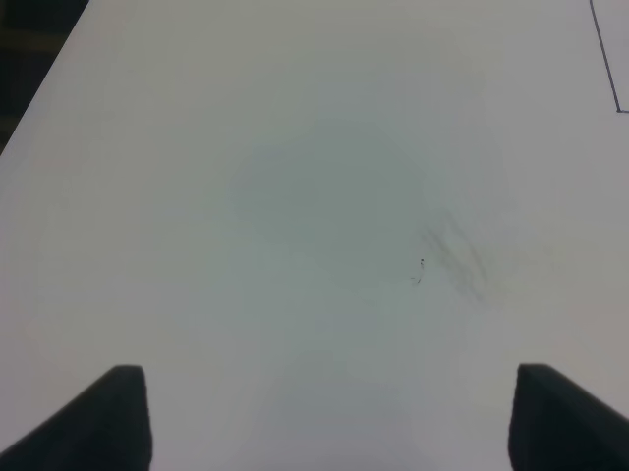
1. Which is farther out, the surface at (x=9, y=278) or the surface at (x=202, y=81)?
surface at (x=202, y=81)
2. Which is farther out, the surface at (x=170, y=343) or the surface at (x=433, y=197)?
surface at (x=433, y=197)
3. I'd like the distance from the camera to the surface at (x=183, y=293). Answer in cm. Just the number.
38.0
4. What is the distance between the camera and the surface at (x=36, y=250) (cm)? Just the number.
39.4
